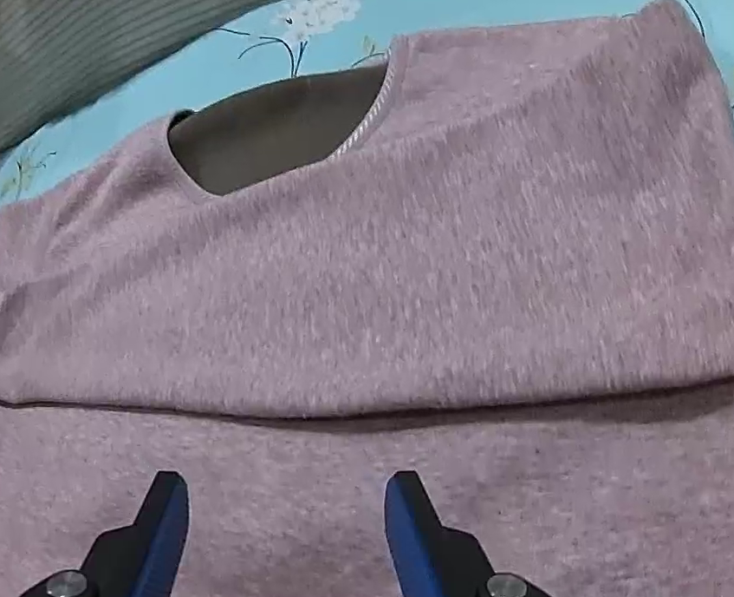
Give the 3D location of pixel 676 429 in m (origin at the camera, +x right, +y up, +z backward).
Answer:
(0.097, -0.037, -0.142)

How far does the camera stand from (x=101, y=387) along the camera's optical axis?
250 millimetres

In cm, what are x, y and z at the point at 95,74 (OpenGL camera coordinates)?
(-25.9, 23.2, -45.0)

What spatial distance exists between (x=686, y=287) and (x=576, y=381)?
5.1 cm

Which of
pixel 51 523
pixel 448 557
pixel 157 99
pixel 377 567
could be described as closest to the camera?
pixel 448 557

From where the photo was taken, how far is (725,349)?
136 millimetres

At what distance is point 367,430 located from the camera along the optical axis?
7.46 inches

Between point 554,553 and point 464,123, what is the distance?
0.19m

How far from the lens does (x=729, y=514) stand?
11.6 centimetres

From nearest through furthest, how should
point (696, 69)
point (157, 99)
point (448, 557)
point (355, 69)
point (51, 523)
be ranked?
point (448, 557) → point (696, 69) → point (51, 523) → point (355, 69) → point (157, 99)

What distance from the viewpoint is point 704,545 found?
11.6 centimetres

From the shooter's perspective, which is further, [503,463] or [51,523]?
[51,523]

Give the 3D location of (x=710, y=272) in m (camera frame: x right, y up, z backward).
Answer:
(0.117, 0.012, -0.154)

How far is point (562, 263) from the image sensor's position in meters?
0.19

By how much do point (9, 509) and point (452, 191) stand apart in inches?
11.41

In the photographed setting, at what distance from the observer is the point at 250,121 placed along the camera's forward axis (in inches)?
12.33

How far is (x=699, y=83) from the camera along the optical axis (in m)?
0.19

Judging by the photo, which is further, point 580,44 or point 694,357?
point 580,44

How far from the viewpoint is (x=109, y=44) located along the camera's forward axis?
1.391ft

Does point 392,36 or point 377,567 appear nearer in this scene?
point 377,567

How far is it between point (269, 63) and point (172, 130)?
8.7 centimetres

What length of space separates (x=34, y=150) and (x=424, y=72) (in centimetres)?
42.6

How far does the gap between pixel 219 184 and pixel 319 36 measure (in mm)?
139
